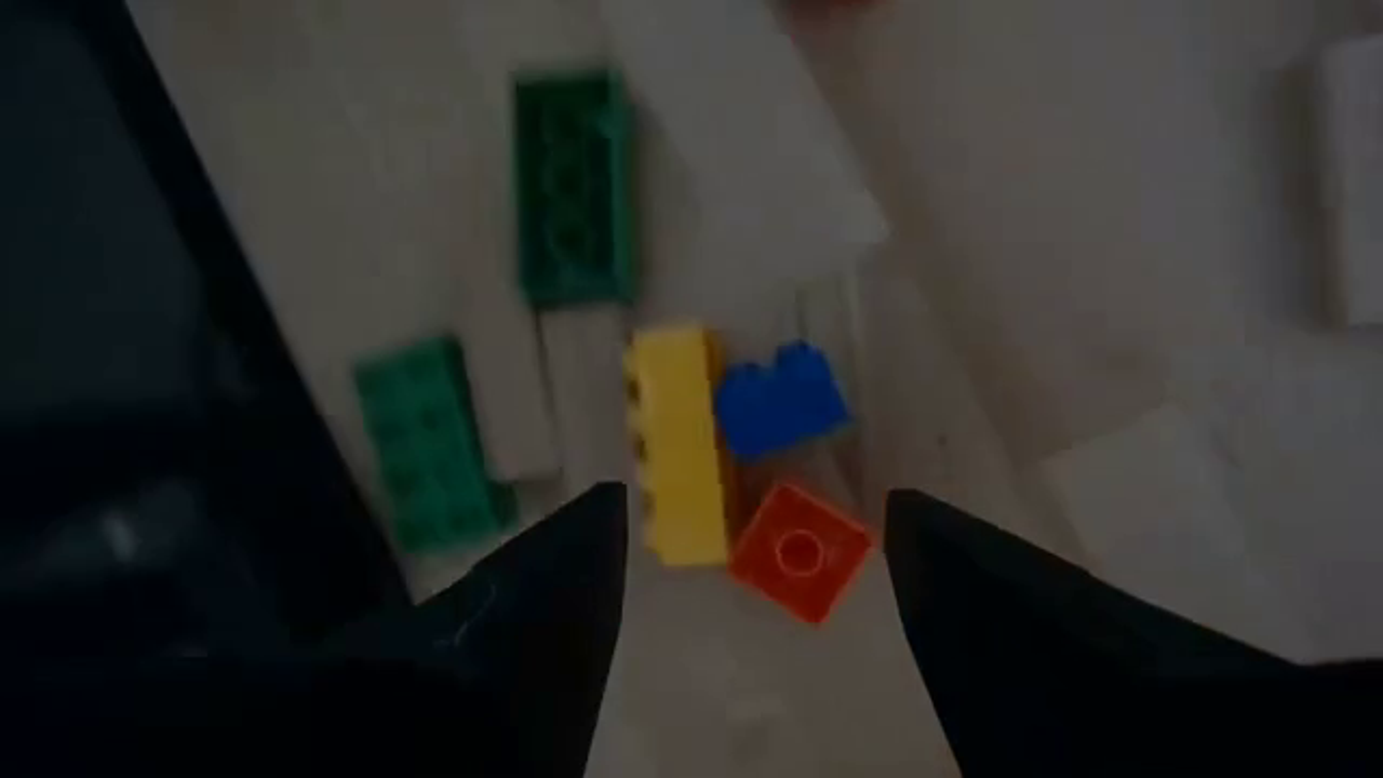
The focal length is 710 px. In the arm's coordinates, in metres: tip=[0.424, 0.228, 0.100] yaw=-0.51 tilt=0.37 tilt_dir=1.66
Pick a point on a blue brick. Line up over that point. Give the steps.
Blue brick: pixel (779, 400)
Spot straight below the gripper: (801, 445)
Error right in the picture ≈ -0.006 m
Error up in the picture ≈ 0.011 m
Picture right, in the arm's axes = (cos(yaw), sin(yaw)) = (cos(-0.51), sin(-0.51)) = (0.873, -0.488)
Picture up, in the arm's axes = (-sin(yaw), cos(yaw)) = (0.488, 0.873)
Move = error right × picture right + error up × picture up = -0.006 × (0.873, -0.488) + 0.011 × (0.488, 0.873) = (0.000, 0.013) m
New position = tip + move = (0.424, 0.228) + (0.000, 0.013) = (0.424, 0.241) m
Length of the move = √(0.000² + 0.013²) = 0.013 m
Already lined up (within 0.02 m)? 0.013 < 0.02, so yes
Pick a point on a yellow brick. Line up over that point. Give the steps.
Yellow brick: pixel (675, 441)
Spot straight below the gripper: (801, 445)
Error right in the picture ≈ -0.034 m
Error up in the picture ≈ 0.000 m
Picture right, in the arm's axes = (cos(yaw), sin(yaw)) = (cos(-0.51), sin(-0.51)) = (0.873, -0.488)
Picture up, in the arm's axes = (-sin(yaw), cos(yaw)) = (0.488, 0.873)
Move = error right × picture right + error up × picture up = -0.034 × (0.873, -0.488) + 0.000 × (0.488, 0.873) = (-0.030, 0.017) m
New position = tip + move = (0.424, 0.228) + (-0.030, 0.017) = (0.394, 0.245) m
Length of the move = √((-0.030)² + 0.017²) = 0.034 m
Already lined up (within 0.02 m)? 0.034 ≥ 0.02, so no
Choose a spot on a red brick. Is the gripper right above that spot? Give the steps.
Red brick: pixel (800, 547)
Spot straight below the gripper: (801, 445)
Error right in the picture ≈ -0.001 m
Error up in the picture ≈ -0.031 m
Picture right, in the arm's axes = (cos(yaw), sin(yaw)) = (cos(-0.51), sin(-0.51)) = (0.873, -0.488)
Picture up, in the arm's axes = (-sin(yaw), cos(yaw)) = (0.488, 0.873)
Move = error right × picture right + error up × picture up = -0.001 × (0.873, -0.488) + (-0.031) × (0.488, 0.873) = (-0.016, -0.027) m
New position = tip + move = (0.424, 0.228) + (-0.016, -0.027) = (0.408, 0.201) m
Length of the move = √((-0.016)² + (-0.027)²) = 0.031 m
Lined up (within 0.02 m)? 0.031 ≥ 0.02, so no
